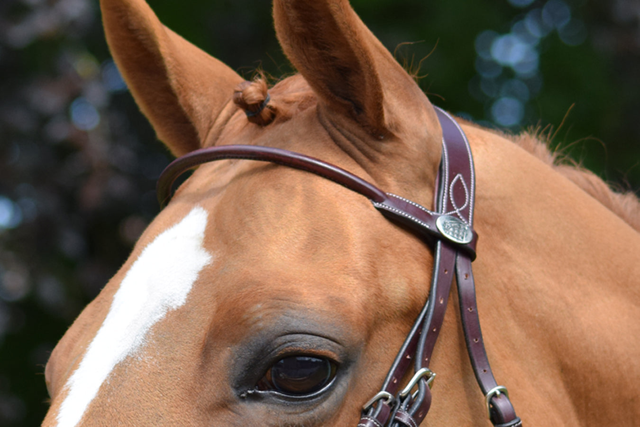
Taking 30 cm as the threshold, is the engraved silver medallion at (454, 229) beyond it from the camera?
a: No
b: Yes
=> b: Yes
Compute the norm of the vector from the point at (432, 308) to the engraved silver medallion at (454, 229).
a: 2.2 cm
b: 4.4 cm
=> b: 4.4 cm
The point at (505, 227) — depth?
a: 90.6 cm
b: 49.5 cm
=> b: 49.5 cm
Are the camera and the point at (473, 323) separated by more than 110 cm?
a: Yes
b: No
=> b: No
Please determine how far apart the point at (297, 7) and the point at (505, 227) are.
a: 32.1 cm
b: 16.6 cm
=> b: 16.6 cm
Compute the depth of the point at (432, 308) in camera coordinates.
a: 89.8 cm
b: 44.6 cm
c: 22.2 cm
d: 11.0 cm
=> b: 44.6 cm
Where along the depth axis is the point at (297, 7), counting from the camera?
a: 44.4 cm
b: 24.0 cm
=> a: 44.4 cm
